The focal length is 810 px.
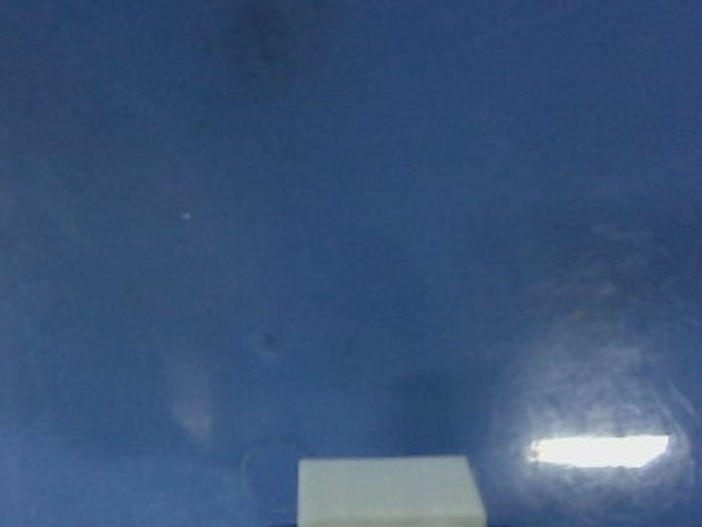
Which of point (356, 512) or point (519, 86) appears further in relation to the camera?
point (519, 86)

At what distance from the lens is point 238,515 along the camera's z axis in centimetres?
18.0

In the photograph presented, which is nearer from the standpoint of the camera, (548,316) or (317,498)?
(317,498)

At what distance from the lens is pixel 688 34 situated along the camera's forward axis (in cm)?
17.0

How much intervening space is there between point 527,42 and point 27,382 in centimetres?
12.9

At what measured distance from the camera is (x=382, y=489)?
148mm

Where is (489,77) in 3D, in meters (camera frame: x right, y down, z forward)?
(0.029, -0.038, 0.170)

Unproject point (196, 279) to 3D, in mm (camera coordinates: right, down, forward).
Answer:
(-33, 3, 173)

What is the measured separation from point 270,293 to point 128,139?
4.4 cm

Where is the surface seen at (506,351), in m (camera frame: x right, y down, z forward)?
(0.034, 0.019, 0.177)

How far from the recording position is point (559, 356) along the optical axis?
0.582 feet

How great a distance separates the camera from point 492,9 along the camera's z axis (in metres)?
0.168

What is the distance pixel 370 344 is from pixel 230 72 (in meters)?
0.064

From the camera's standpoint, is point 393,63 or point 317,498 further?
point 393,63

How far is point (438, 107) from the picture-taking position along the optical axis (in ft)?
0.558

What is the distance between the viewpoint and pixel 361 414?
17.7 cm

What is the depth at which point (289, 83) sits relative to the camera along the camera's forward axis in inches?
6.64

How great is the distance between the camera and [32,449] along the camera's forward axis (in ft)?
0.580

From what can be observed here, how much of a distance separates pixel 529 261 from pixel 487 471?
4.8cm

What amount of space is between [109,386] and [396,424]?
63mm

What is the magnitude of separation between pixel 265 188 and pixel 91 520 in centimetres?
8.4
